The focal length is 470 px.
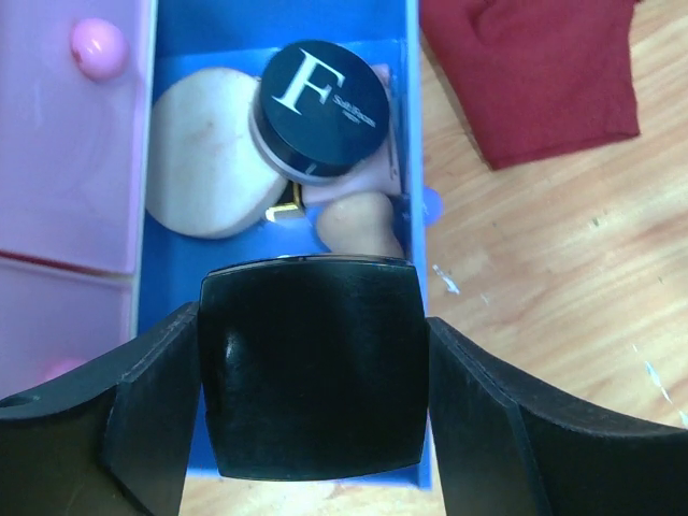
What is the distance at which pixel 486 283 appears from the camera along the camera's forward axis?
32.4cm

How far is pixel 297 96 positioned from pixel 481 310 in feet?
0.64

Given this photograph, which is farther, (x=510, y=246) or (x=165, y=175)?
(x=510, y=246)

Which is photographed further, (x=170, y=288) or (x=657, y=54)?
(x=657, y=54)

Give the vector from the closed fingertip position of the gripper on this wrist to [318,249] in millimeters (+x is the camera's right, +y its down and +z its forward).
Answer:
(-5, -24, 100)

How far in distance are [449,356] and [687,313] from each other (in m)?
0.28

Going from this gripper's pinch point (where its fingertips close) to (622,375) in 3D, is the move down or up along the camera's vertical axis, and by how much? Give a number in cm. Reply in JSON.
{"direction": "down", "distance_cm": 5.6}

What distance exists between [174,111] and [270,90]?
6.8cm

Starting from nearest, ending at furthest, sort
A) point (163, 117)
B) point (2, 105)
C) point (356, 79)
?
point (2, 105) < point (356, 79) < point (163, 117)

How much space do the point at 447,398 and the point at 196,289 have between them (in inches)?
7.03

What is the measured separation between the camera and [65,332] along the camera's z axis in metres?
0.14

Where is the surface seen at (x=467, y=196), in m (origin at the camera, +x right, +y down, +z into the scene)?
(0.087, -0.044, 0.335)

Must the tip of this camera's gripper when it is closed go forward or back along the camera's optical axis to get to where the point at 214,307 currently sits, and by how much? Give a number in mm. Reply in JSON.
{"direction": "back", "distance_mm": 19}

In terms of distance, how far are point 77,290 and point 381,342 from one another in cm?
9.9

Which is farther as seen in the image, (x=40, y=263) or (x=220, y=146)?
(x=220, y=146)

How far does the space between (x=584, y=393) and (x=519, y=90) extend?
0.675 feet

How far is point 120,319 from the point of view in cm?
16.9

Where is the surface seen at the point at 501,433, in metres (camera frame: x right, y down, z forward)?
(0.011, 0.012, 0.033)

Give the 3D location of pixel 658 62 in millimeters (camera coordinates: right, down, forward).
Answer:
(220, -137, 336)

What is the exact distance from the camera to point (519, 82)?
1.050ft

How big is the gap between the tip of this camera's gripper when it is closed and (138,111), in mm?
115

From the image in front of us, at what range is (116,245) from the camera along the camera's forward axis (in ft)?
0.55

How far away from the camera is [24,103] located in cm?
12.5

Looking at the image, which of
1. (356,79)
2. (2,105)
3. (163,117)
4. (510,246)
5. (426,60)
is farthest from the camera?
(426,60)

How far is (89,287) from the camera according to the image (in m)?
0.15

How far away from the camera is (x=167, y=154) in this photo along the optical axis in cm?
23.8

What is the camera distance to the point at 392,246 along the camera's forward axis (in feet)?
0.73
